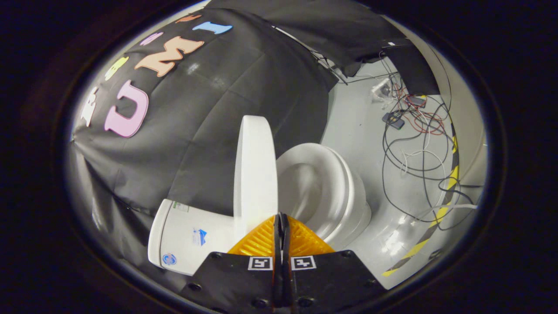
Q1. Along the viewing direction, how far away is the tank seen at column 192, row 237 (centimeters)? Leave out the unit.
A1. 30.7

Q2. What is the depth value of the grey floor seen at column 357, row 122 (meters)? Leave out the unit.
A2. 0.723

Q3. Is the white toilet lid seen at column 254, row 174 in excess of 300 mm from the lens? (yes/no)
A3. no

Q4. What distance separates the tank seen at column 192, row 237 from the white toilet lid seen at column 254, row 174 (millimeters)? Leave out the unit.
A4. 383

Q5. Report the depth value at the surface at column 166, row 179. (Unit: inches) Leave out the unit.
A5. 20.3

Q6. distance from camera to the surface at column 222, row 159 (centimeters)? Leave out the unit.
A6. 63.4

